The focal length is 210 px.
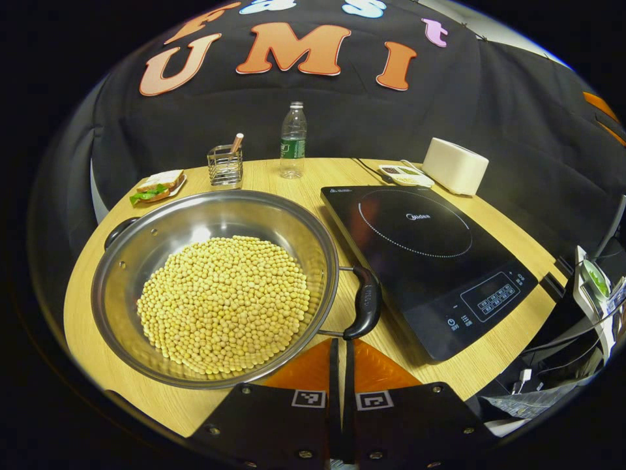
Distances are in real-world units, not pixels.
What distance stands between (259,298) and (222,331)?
0.198 feet

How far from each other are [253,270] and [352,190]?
23.1 centimetres

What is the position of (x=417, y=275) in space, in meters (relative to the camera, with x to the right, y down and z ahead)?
(0.115, 0.051, 0.207)

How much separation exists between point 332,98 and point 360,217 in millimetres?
593

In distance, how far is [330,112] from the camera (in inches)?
24.72

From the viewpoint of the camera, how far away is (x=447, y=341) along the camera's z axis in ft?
0.450

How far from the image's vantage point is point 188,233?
0.912ft

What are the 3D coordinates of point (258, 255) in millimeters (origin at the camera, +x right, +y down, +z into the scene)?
(-72, 30, 268)

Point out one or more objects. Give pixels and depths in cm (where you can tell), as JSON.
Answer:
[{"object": "wide steel pot", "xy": [184, 220], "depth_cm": 27.4}, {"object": "black induction cooktop", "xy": [424, 254], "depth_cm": 23.3}, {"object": "water bottle", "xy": [293, 140]}, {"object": "white box", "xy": [454, 165], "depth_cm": 47.8}, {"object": "plate", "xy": [177, 187], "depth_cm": 43.5}, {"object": "wooden table", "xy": [477, 366], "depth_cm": 13.9}]

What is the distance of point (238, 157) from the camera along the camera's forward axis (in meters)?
0.422

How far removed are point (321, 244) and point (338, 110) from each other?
2.171 feet

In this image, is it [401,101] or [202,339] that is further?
[401,101]

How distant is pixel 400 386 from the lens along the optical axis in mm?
65

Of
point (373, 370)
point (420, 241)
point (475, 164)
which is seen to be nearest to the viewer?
point (373, 370)

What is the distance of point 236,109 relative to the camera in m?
0.560

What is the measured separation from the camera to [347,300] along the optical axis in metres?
0.235

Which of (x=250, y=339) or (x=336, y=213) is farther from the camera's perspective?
(x=336, y=213)

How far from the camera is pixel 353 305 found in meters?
0.228
